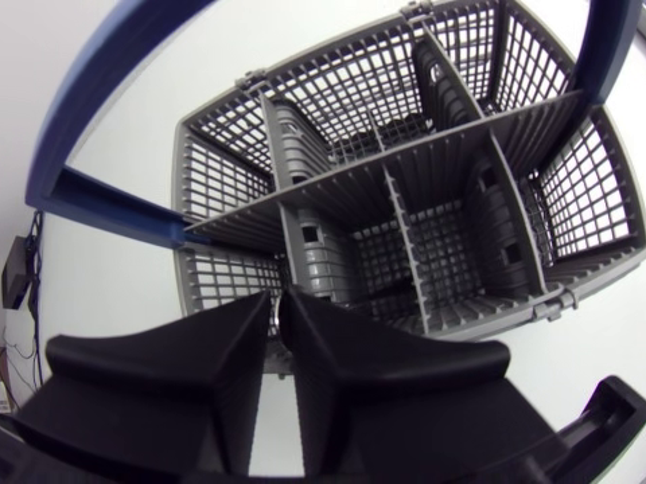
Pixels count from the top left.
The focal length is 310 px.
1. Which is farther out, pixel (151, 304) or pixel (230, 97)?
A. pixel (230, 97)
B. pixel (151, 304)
B.
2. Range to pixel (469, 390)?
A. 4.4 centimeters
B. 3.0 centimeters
A.
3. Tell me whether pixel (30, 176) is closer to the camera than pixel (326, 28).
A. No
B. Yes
B.
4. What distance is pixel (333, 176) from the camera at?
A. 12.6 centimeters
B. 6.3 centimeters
A.
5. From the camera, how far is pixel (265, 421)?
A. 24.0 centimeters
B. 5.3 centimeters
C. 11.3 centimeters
A.
